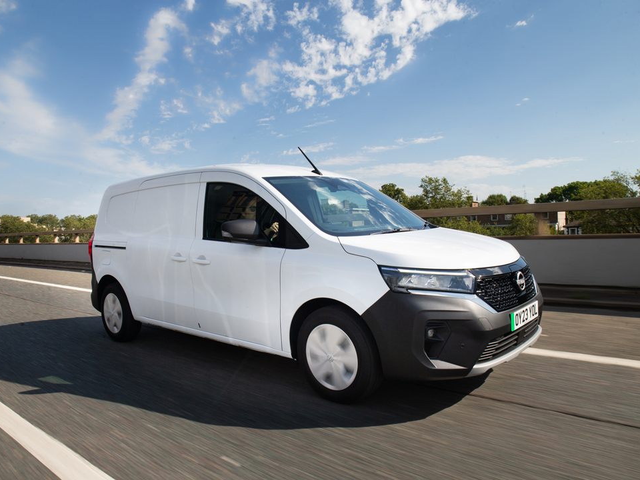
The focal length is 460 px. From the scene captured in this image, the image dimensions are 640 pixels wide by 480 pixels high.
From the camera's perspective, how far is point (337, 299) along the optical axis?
9.99 feet

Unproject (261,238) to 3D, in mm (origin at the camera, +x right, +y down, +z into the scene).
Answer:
(-451, -13, 3520)

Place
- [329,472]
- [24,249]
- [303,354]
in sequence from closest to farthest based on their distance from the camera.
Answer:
[329,472] < [303,354] < [24,249]

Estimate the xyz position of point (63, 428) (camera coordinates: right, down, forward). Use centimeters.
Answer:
(-165, 121, 294)

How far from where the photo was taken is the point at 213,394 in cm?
349

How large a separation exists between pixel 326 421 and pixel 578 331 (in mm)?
3371

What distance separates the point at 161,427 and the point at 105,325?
2.86 m

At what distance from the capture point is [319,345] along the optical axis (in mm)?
3192

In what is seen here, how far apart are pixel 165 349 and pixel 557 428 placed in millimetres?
3670

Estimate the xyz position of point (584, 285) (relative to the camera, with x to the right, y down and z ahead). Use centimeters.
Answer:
(390, 66, 693)

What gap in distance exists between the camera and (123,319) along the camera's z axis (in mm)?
5017

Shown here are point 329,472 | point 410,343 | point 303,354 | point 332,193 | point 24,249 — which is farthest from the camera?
point 24,249

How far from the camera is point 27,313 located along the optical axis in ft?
23.4

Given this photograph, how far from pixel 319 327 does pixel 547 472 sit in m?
1.52

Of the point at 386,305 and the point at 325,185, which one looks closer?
the point at 386,305

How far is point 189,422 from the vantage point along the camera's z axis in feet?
9.84

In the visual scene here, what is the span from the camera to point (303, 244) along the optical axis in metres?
3.31

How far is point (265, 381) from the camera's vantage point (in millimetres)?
3728

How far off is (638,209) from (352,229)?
5.45 metres

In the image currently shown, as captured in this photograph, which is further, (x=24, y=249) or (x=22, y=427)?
(x=24, y=249)

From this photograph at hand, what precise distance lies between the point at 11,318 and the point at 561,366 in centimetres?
720

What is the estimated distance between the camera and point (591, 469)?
233 centimetres
